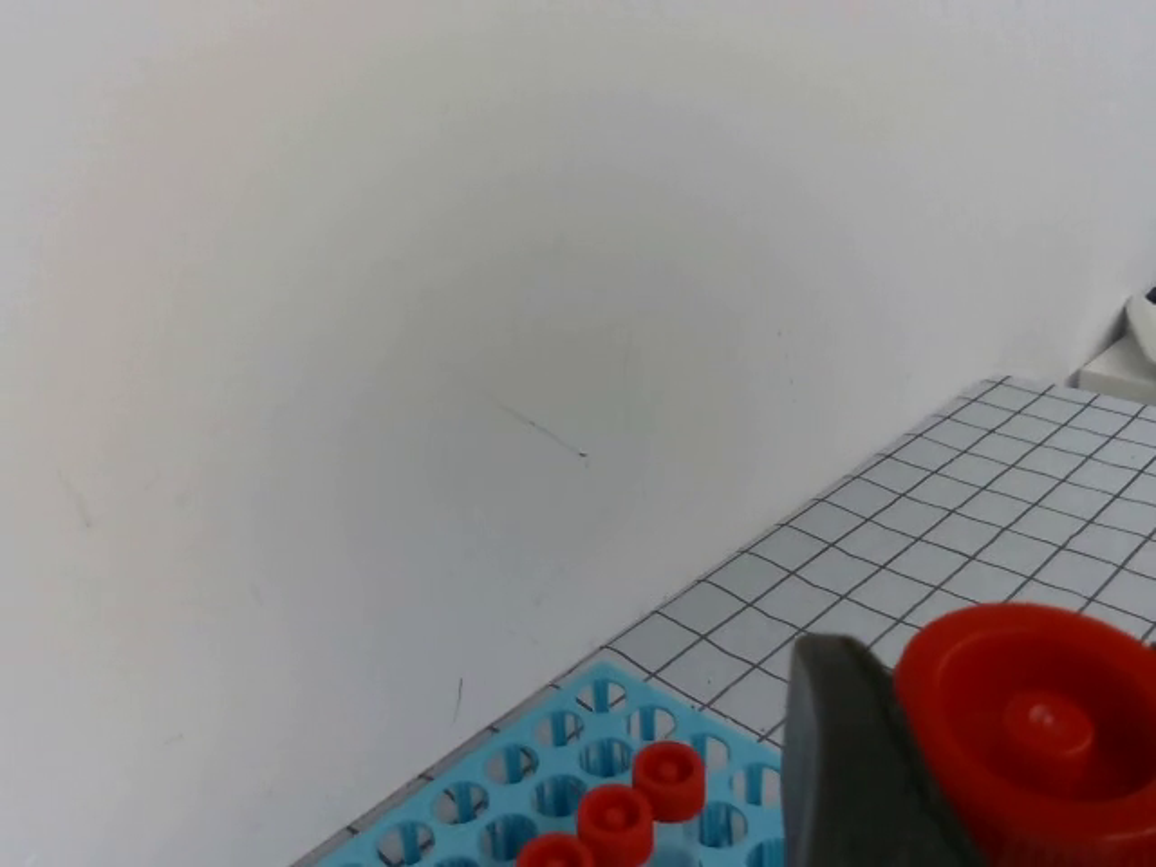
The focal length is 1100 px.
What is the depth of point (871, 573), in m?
0.666
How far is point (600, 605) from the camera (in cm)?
61.4
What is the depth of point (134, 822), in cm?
44.8
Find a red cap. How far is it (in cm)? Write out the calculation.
Pixel: (669, 768)
Edge pixels: (669, 741), (669, 822)
Size in pixels = 822 - 741 = 81 px
True size: about 3.4 cm
Distance = focal length * true size / size in pixels = 1100 * 3.4 / 81 = 46.2 cm
